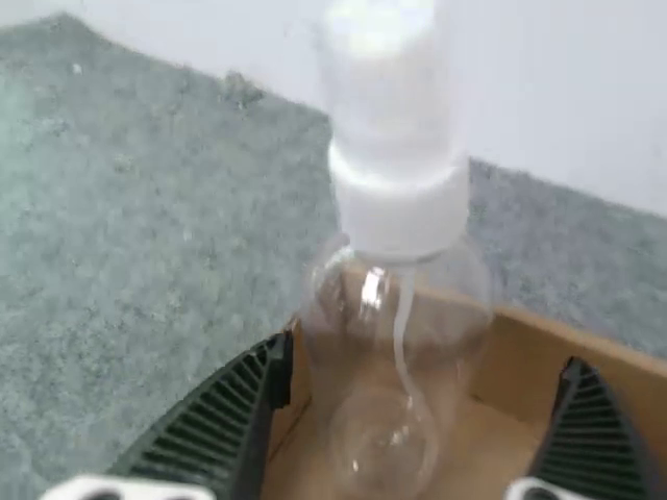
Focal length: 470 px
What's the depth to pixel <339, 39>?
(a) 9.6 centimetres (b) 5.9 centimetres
b

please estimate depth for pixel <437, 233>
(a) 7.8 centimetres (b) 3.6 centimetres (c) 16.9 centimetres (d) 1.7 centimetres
a

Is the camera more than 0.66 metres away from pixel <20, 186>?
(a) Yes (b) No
b

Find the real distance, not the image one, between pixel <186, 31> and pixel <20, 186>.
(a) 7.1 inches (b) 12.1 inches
a

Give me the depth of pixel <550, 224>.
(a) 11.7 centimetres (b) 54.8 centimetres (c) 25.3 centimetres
c

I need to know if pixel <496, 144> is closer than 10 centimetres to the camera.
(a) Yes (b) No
b

